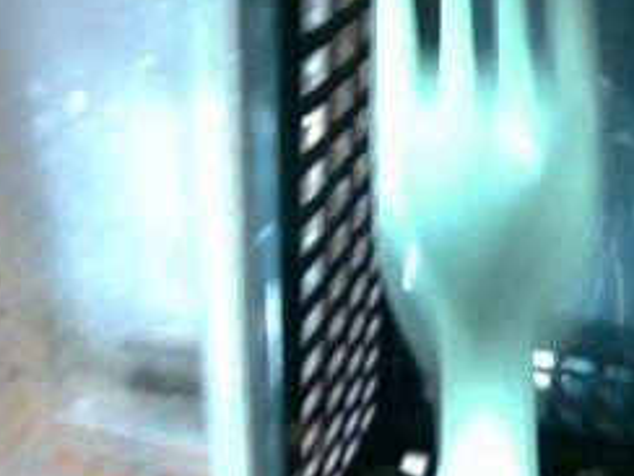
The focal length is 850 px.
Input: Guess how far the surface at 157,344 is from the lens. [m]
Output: Approx. 0.313 m.
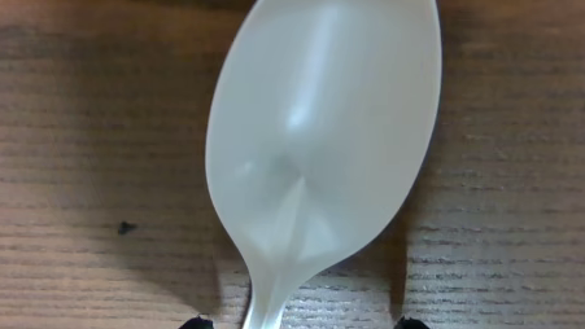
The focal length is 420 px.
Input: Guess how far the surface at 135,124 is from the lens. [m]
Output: Approx. 0.087 m.
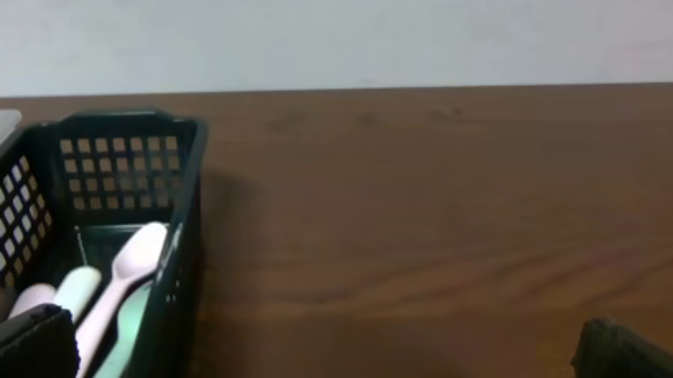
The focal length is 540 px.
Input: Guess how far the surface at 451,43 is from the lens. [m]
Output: Approx. 0.600 m.
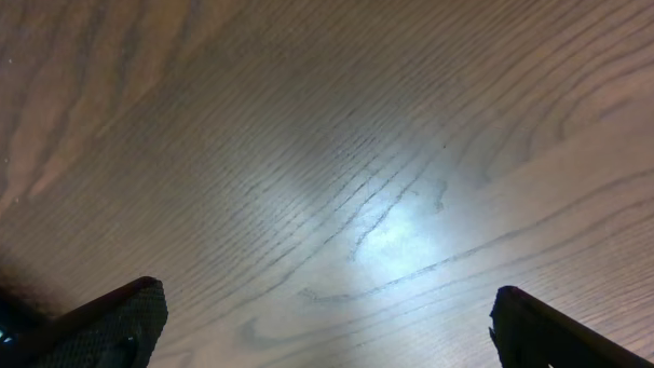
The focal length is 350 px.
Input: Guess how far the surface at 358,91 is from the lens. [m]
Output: Approx. 0.208 m.
